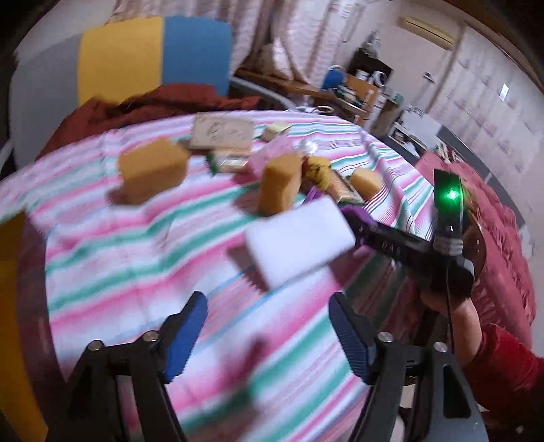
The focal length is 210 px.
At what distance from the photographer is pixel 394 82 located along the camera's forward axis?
1.86m

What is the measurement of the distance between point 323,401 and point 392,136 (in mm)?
3006

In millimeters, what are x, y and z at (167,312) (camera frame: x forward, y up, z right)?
(150, -62, -82)

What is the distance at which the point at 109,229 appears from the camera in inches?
6.98

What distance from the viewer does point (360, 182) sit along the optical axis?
0.32 meters

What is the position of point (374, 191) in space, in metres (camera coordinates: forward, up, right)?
(0.318, 0.078, 0.182)

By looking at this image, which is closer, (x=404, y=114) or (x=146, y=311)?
(x=146, y=311)

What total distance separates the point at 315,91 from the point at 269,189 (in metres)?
1.18

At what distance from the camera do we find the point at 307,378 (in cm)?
13.9

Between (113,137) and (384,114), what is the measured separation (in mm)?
3015

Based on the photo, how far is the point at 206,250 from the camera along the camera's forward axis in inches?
7.68

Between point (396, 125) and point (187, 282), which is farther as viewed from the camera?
point (396, 125)

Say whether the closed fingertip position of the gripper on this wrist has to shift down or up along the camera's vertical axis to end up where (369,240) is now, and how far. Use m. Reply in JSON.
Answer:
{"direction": "up", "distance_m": 0.031}

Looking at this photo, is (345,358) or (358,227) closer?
(345,358)

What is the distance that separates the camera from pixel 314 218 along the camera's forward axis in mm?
199

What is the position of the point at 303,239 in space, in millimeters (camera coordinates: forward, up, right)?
(189, -2, 33)

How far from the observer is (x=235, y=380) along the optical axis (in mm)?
129

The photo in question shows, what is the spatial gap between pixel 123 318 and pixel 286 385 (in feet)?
0.46

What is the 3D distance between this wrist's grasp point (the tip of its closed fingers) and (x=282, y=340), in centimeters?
5.8

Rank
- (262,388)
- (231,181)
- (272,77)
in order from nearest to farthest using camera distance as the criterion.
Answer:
(262,388)
(231,181)
(272,77)

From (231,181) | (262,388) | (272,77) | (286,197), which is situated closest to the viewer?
(262,388)

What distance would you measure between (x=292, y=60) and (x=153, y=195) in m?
1.39

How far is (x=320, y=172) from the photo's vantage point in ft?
0.89

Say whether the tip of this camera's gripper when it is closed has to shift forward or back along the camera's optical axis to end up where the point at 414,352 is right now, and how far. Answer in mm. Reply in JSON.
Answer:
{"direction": "back", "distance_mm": 69}

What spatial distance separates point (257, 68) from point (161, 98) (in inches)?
38.85

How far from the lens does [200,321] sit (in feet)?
0.34

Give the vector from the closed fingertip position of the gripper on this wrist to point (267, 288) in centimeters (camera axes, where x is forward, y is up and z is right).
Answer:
(5.4, -1.1, 0.0)
